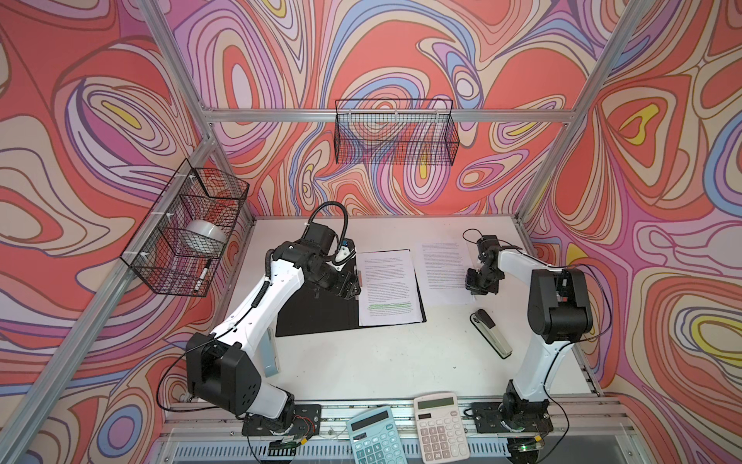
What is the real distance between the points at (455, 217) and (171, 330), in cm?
112.0
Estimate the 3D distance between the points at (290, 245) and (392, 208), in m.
0.746
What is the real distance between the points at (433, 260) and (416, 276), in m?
0.103
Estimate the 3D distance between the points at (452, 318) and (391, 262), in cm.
30.1
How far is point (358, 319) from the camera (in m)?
0.926
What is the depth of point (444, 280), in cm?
103.9
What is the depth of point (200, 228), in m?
0.749
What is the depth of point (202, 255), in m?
0.766
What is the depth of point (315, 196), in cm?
119.6
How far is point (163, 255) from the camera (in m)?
0.718
